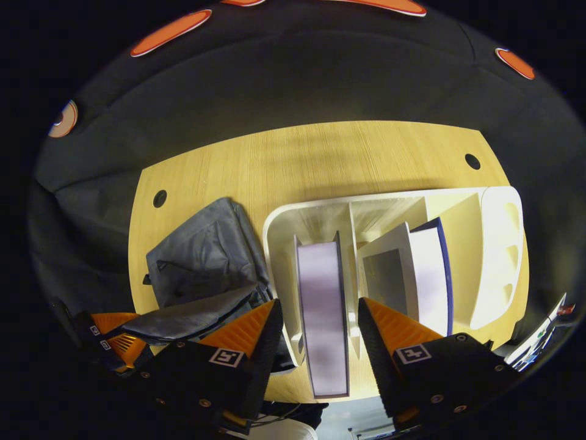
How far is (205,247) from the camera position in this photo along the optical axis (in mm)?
380

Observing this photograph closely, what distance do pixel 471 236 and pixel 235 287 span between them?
392 mm

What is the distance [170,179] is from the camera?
1.670ft

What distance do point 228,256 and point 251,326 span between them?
26.7 centimetres

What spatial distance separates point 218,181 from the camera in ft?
1.501

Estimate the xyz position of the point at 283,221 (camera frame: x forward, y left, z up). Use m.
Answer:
(0.205, 0.010, -0.002)

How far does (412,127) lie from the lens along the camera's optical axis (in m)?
0.406

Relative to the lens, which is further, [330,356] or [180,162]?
[180,162]

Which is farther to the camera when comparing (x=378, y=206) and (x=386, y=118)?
(x=386, y=118)

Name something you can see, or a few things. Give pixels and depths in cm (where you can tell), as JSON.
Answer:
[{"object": "schoolbag", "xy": [196, 257]}, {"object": "book", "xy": [322, 299], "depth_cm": 12.7}, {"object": "table", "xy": [312, 158], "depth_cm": 42.4}]

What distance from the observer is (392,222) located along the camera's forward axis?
0.868 feet

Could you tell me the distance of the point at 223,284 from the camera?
0.334 meters

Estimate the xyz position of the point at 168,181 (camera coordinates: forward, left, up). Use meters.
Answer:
(0.508, 0.390, 0.135)

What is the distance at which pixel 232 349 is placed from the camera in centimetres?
7.6

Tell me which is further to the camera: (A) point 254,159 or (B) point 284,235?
(A) point 254,159

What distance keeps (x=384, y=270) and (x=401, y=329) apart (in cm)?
9.8

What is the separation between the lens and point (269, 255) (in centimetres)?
18.5

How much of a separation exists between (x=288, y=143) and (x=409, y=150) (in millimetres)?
300
